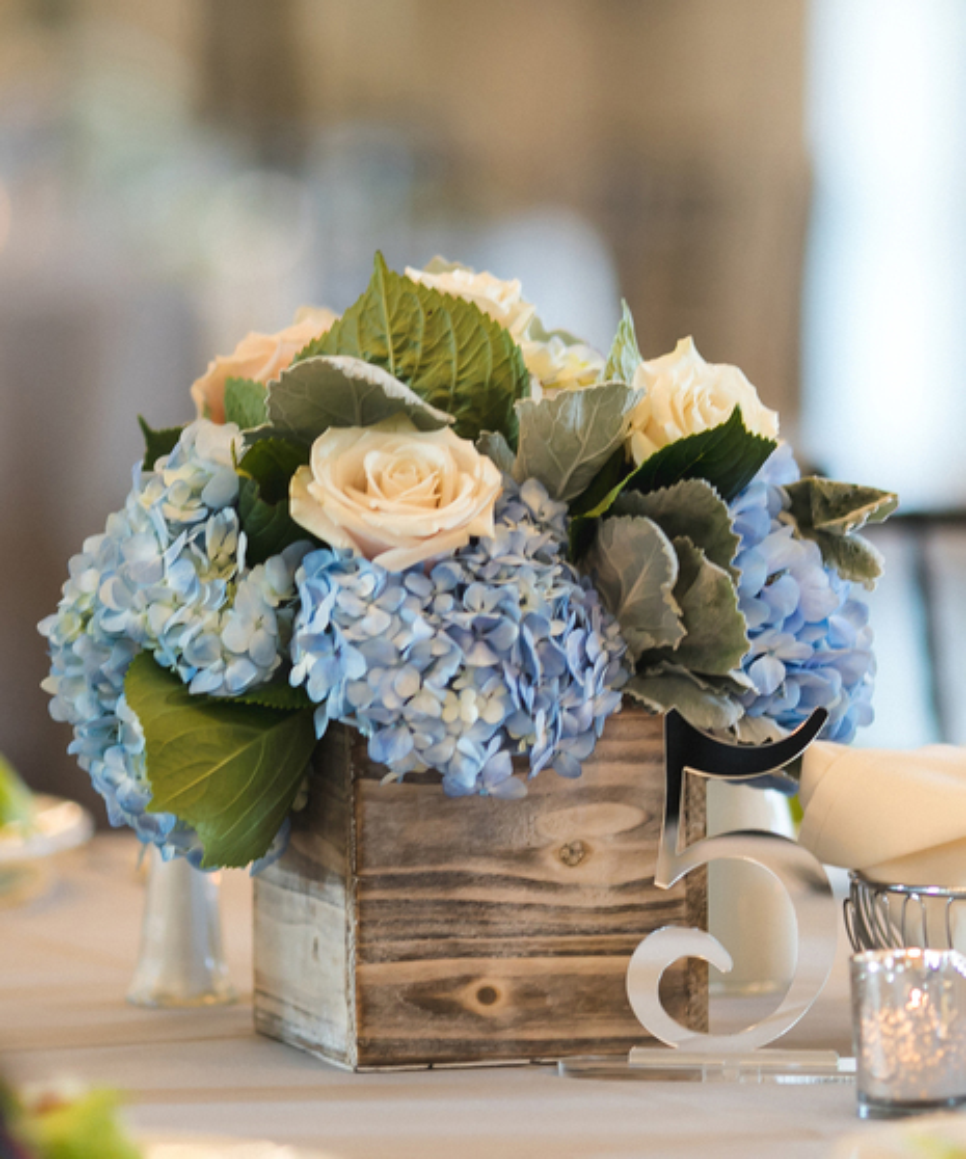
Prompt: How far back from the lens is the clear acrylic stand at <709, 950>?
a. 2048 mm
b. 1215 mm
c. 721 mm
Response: c.

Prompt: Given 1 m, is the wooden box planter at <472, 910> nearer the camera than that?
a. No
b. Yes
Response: b.

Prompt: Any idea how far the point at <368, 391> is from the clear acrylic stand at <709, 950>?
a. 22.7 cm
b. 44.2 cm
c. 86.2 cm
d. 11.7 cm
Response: a.

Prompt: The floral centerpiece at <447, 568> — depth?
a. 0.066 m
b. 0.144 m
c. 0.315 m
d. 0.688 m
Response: d.

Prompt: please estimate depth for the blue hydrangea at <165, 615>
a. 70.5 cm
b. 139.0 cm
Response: a.

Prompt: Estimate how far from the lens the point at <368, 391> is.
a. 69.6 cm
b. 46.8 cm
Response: a.

